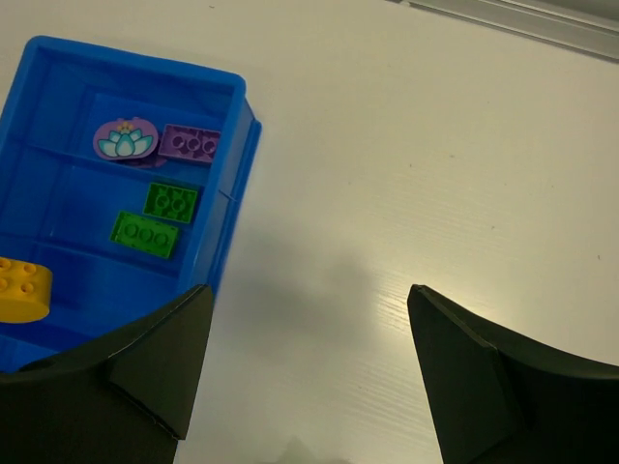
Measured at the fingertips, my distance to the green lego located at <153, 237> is 26.4 centimeters.
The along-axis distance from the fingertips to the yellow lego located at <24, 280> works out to 7.5 centimeters.
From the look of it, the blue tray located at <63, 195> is 38.5 centimeters from the camera.
